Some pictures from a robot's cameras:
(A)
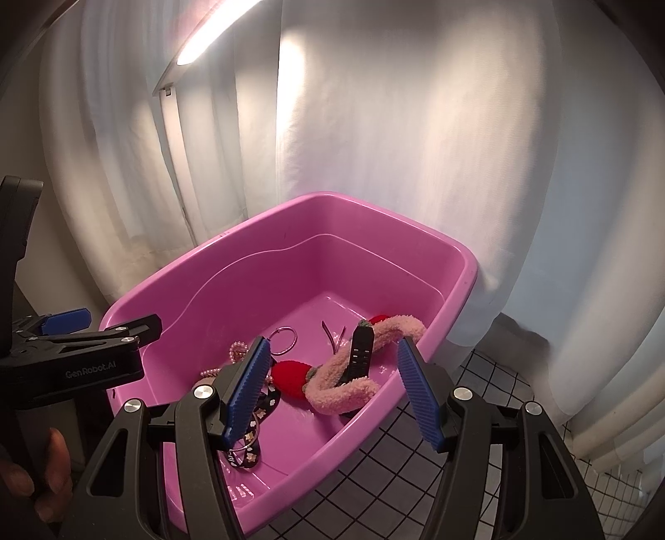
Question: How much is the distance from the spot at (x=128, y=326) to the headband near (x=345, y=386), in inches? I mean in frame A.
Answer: 6.9

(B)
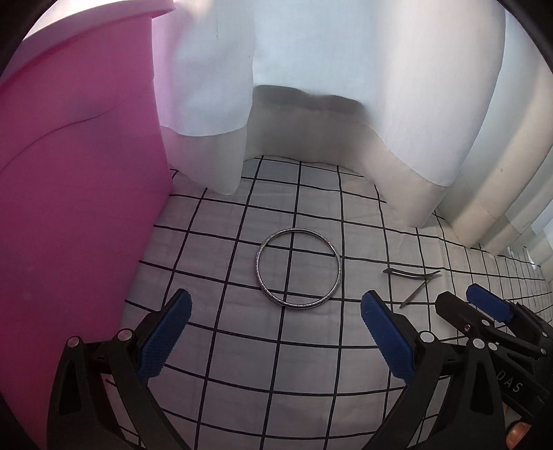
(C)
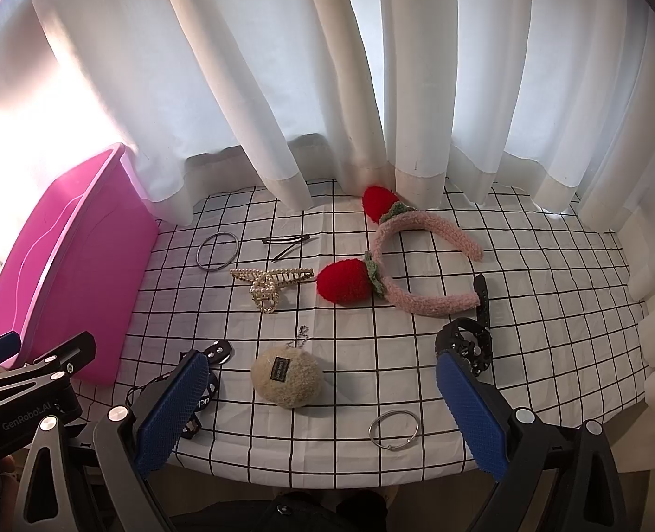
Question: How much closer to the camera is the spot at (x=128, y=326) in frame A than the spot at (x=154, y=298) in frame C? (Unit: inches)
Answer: 10.6

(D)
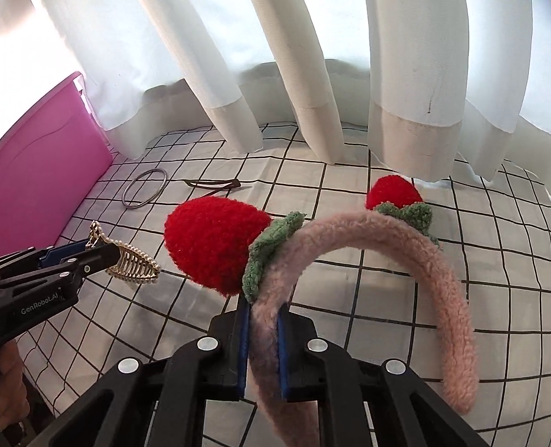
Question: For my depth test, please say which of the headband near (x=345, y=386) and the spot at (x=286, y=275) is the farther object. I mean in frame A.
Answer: spot at (x=286, y=275)

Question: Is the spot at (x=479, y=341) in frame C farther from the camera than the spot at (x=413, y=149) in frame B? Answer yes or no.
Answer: Yes.

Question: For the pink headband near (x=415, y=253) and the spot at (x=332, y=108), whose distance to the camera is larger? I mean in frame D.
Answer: spot at (x=332, y=108)

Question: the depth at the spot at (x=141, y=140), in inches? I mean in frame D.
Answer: 14.4

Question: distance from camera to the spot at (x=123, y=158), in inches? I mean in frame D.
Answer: 15.0

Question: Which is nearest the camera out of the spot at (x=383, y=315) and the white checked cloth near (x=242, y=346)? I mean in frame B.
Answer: spot at (x=383, y=315)

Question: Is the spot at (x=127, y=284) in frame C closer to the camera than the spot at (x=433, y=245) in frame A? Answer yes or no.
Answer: No.

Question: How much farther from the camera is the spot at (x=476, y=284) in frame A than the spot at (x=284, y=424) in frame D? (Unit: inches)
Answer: 6.6

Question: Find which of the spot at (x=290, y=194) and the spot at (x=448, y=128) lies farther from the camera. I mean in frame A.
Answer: spot at (x=290, y=194)

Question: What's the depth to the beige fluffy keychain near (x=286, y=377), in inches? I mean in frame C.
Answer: 10.6

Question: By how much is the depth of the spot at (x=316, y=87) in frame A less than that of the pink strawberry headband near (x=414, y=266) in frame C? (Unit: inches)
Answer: 5.0

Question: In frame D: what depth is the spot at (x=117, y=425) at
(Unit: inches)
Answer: 1.5

